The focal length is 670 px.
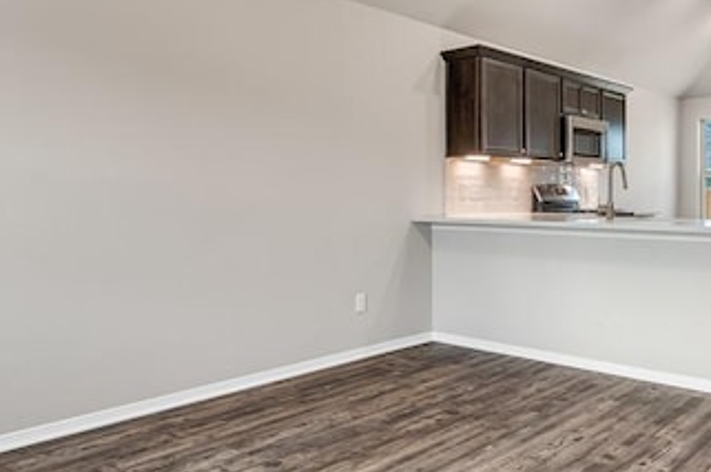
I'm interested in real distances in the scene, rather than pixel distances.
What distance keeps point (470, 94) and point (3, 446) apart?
145 inches

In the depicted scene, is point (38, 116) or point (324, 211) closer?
point (38, 116)

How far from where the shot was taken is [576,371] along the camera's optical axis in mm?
4269

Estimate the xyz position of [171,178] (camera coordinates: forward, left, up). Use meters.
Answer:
(3.73, 0.98, 0.32)

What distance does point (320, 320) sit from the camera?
4508mm

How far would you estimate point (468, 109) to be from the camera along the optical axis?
202 inches

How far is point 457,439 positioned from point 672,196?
6.66 m

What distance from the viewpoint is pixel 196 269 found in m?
3.87

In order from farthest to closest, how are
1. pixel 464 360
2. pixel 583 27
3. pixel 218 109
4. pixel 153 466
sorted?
pixel 583 27 → pixel 464 360 → pixel 218 109 → pixel 153 466

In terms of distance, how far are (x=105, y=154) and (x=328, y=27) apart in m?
1.71

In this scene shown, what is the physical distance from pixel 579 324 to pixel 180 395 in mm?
2470

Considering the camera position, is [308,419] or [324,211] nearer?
[308,419]

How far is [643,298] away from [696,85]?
5522 millimetres

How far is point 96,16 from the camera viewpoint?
3.38m

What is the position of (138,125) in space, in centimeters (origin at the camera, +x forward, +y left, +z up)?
(358, 111, 59)

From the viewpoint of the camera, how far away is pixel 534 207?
6.32 metres

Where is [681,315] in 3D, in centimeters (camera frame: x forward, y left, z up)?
(383, -192, -47)

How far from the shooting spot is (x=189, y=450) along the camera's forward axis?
10.5 ft

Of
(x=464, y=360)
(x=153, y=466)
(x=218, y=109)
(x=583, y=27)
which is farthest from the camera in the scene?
(x=583, y=27)

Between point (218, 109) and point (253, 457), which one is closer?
point (253, 457)

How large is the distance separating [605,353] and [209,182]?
2653mm

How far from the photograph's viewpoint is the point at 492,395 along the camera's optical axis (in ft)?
12.6

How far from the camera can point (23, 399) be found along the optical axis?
332 cm
